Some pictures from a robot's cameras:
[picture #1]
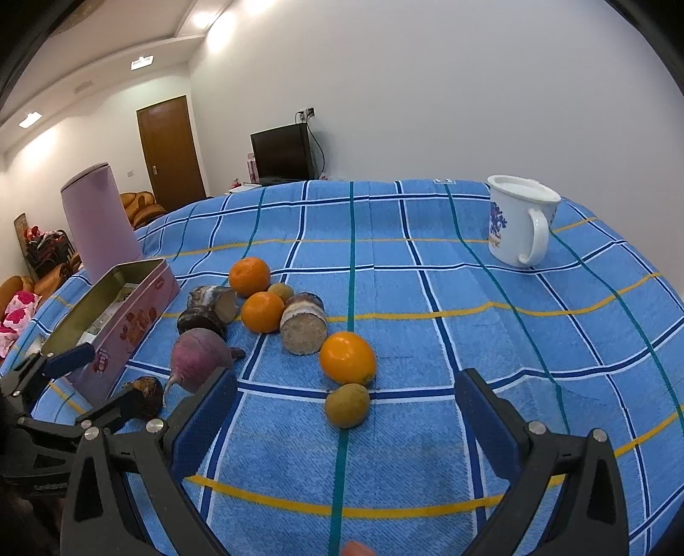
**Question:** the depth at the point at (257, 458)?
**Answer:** 13.1cm

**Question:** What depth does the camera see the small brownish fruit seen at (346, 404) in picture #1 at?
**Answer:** 14.3cm

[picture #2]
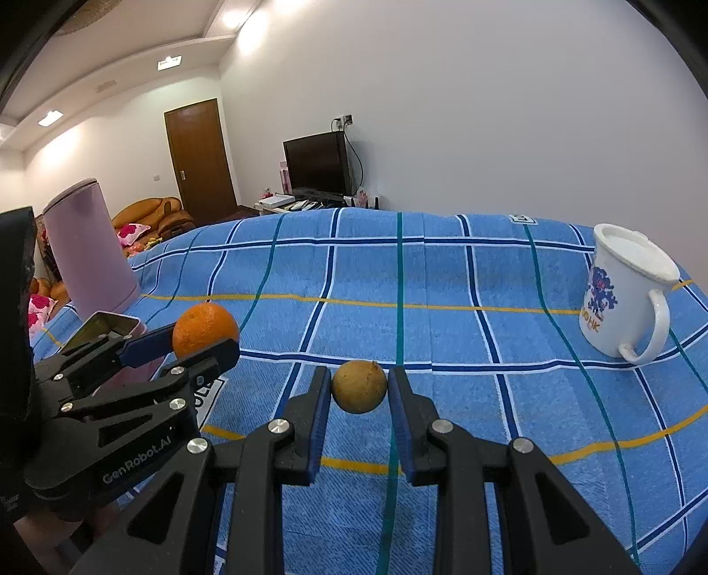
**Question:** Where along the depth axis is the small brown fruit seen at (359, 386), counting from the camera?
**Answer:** 11.2cm

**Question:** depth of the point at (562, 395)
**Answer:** 14.3cm

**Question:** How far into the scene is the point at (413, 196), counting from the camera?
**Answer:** 143.5cm

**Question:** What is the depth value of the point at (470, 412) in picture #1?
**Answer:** 8.6cm

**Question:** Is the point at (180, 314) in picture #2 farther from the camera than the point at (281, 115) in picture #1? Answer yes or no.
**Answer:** no

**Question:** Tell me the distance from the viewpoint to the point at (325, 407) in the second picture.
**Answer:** 10.1cm

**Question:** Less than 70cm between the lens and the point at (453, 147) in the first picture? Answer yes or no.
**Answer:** no

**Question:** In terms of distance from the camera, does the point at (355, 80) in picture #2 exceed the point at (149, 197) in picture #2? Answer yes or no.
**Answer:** no

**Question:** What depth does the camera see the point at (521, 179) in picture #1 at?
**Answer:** 26.8cm

